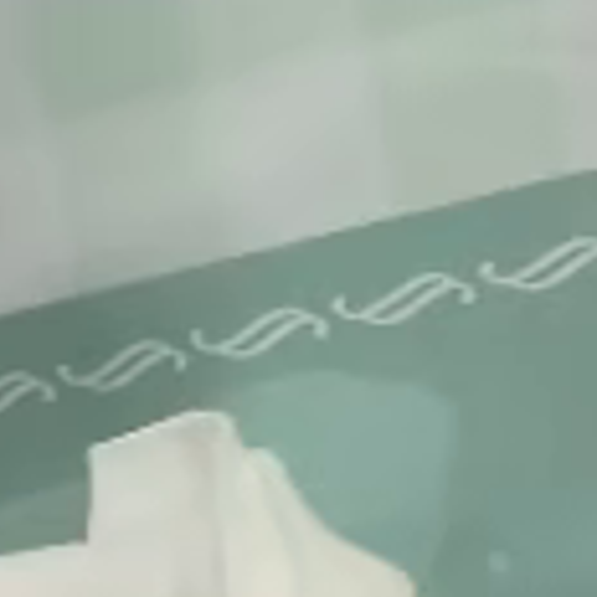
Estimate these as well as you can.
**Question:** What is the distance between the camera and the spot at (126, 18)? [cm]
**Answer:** approximately 30.7 cm

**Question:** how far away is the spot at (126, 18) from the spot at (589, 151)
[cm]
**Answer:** approximately 11.9 cm

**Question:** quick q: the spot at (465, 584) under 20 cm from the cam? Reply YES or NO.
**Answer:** NO

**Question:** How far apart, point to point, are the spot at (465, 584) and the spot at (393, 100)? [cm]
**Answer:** approximately 12.1 cm

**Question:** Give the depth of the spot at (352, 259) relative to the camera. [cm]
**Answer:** approximately 29.8 cm

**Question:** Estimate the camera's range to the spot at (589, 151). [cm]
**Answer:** approximately 29.2 cm

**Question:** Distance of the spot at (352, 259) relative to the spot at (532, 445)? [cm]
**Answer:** approximately 6.4 cm

